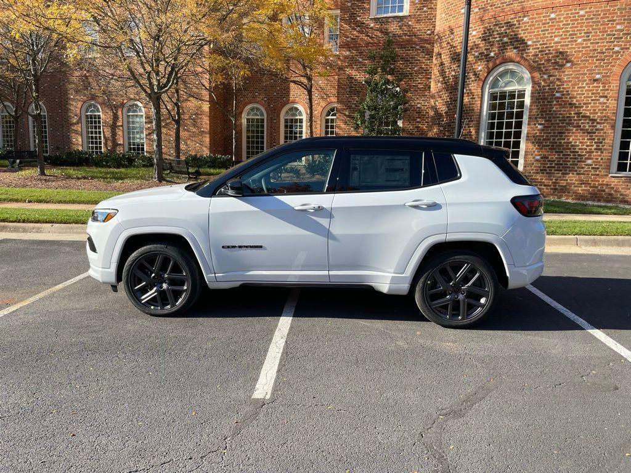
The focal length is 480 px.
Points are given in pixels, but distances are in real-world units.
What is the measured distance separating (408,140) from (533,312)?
2.38 meters

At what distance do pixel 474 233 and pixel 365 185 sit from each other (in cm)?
113

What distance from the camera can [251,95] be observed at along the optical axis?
24438 millimetres

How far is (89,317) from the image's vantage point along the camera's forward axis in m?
4.87

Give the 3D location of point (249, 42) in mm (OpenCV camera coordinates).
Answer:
(-2062, -6088, 14930)

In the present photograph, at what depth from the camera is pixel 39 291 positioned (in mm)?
5723

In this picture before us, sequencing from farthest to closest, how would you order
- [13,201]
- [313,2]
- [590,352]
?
[313,2]
[13,201]
[590,352]

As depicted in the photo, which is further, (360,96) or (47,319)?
(360,96)

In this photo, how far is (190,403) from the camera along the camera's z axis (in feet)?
10.6

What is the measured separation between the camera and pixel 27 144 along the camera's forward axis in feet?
89.5

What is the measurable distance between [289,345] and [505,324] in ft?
7.40

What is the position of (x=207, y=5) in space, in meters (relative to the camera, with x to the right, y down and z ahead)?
(-2.81, -6.00, 12.35)

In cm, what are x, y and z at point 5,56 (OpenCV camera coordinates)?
(-1134, -659, 1738)

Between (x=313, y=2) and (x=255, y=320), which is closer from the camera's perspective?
(x=255, y=320)

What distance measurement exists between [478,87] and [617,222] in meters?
6.46

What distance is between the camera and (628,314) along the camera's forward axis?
204 inches

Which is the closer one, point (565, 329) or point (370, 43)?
point (565, 329)

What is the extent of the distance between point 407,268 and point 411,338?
2.16 feet

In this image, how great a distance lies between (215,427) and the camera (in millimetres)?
2953

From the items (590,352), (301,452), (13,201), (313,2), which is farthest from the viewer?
(313,2)

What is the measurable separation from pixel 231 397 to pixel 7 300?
353 centimetres

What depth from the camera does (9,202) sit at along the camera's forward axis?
12203mm

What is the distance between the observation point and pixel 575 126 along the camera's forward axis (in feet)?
44.8
